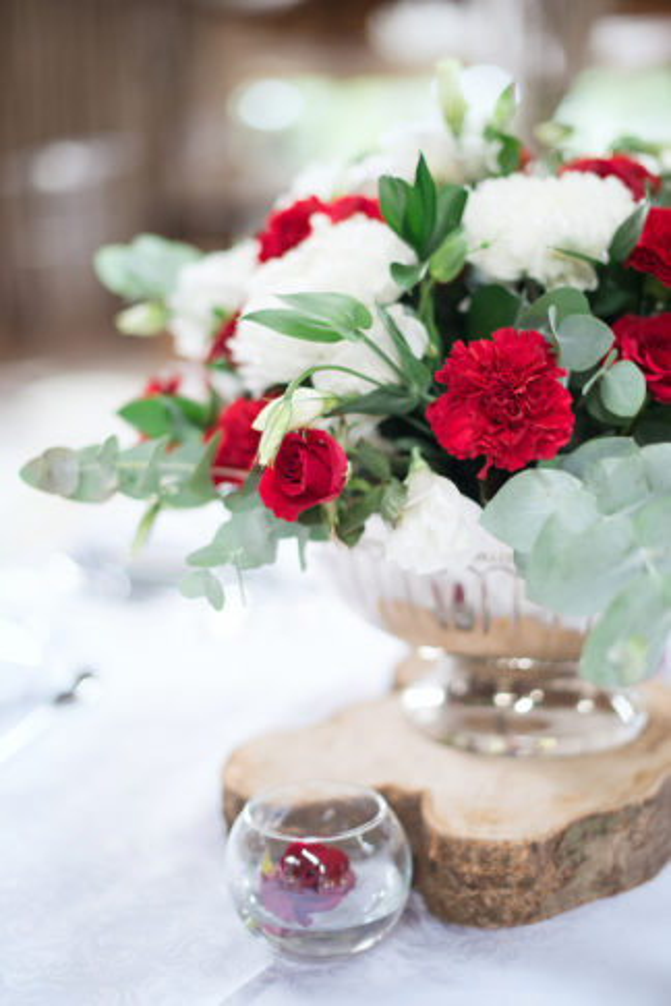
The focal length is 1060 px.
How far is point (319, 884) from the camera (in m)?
0.553
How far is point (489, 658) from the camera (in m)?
0.702
